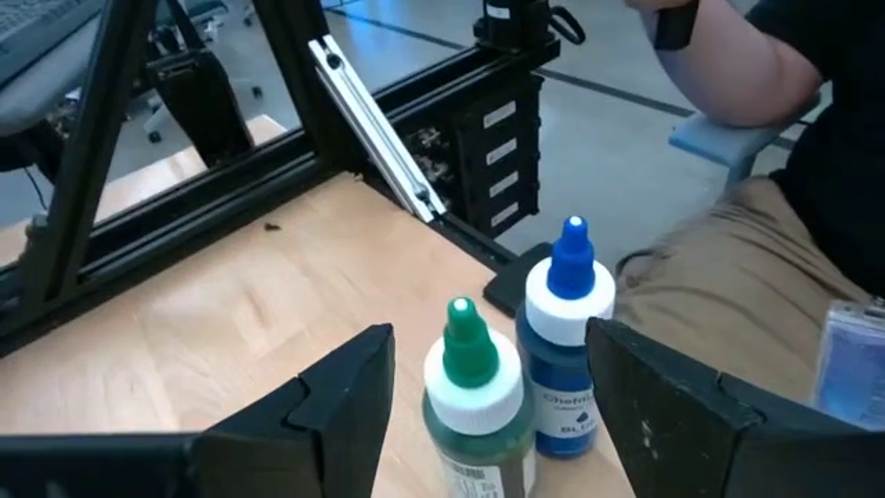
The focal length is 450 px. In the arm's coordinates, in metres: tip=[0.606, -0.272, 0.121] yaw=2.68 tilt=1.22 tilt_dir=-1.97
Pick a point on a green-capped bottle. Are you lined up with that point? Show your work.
Green-capped bottle: pixel (470, 394)
Spot straight below the gripper: (487, 331)
Gap right in the image: about -0.006 m
Gap up in the image: about -0.008 m
Image right, in the arm's axes = (cos(yaw), sin(yaw)) = (cos(2.68), sin(2.68)) = (-0.895, 0.445)
Image up, in the arm's axes = (-sin(yaw), cos(yaw)) = (-0.445, -0.895)
Move = gap right * image right + gap up * image up = -0.006 * (-0.895, 0.445) + (-0.008) * (-0.445, -0.895) = (0.009, 0.004) m
Target = tip + move = (0.606, -0.272) + (0.009, 0.004) = (0.615, -0.268) m
Distance to move = sqrt(0.009^2 + 0.004^2) = 0.010 m
Lined up (within 0.02 m)? 0.010 < 0.02, so yes
